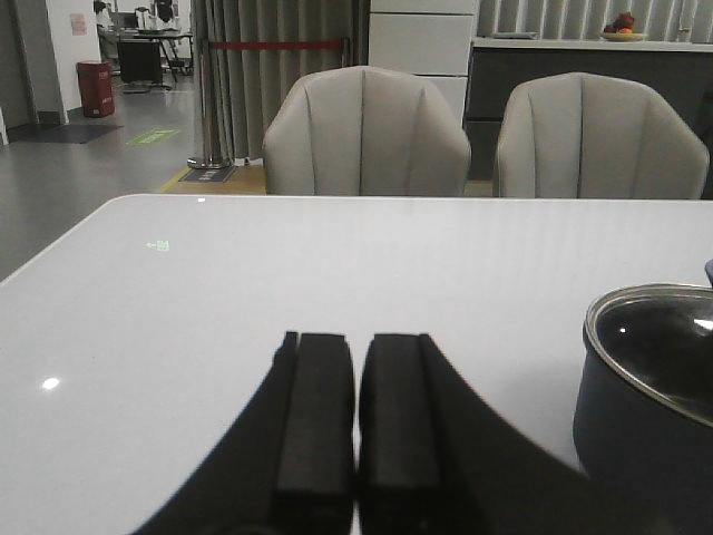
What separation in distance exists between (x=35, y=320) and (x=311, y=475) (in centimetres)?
51.5

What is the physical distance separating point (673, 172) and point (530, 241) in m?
0.710

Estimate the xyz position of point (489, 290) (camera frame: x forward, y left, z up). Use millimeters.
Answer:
(585, -142, -51)

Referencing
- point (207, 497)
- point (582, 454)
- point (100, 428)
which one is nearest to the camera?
point (207, 497)

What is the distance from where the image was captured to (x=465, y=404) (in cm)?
8.5

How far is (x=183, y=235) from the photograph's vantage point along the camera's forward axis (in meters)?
0.704

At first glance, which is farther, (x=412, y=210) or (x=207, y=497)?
(x=412, y=210)

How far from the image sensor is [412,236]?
728mm

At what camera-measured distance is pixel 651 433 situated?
0.281 m

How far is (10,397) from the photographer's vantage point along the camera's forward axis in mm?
404

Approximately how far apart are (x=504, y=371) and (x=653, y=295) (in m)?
0.126

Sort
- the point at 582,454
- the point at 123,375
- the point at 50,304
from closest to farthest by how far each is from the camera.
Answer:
the point at 582,454, the point at 123,375, the point at 50,304

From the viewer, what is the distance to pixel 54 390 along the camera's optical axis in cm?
41.3

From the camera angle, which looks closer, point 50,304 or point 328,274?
point 50,304

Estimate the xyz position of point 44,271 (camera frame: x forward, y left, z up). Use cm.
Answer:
(58.2, 33.1, -3.0)

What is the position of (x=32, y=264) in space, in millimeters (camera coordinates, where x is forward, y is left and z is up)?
(594, 350, -24)

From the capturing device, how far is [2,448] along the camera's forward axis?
0.357m

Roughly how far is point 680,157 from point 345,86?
0.771 m

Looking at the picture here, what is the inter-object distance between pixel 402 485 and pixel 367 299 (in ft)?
1.593

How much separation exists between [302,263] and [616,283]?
1.157 ft

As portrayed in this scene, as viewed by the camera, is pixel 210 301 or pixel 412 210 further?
pixel 412 210

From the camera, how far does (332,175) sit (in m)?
1.322

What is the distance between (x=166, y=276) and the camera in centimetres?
59.4
